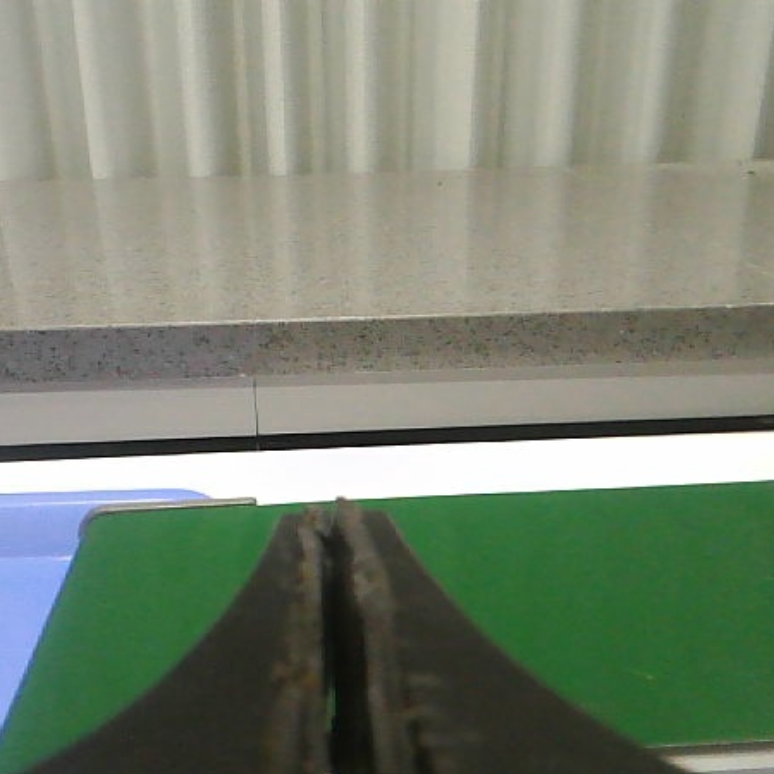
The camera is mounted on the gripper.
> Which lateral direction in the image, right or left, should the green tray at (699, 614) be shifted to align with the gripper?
Left.
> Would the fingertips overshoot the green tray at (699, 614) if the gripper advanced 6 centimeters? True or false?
False.
